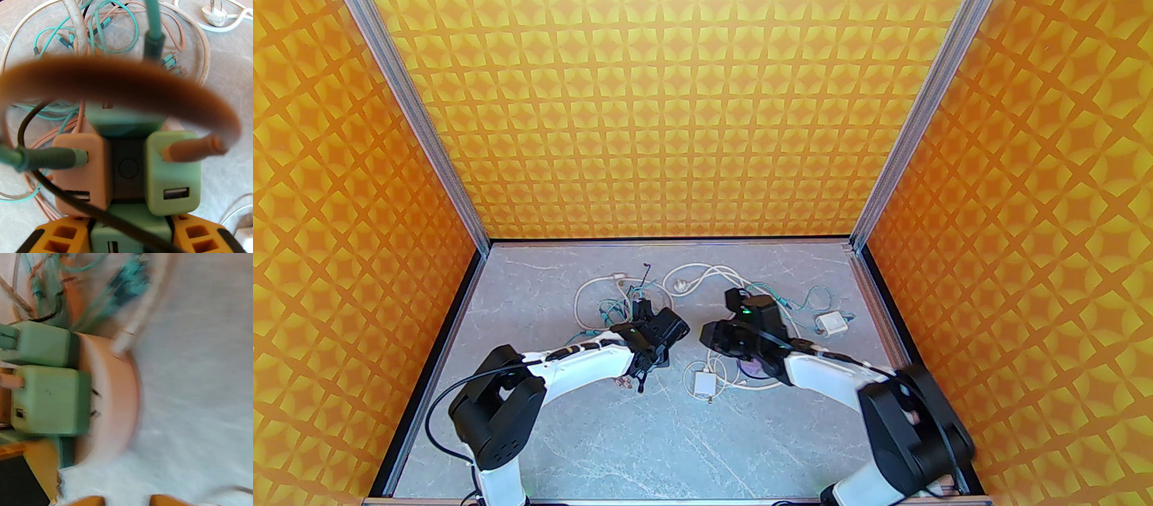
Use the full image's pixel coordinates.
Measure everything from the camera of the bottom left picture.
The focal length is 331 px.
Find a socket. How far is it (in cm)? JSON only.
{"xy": [114, 402], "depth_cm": 20.2}
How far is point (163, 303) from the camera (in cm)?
21.7
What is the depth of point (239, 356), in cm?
17.0
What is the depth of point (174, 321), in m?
0.207
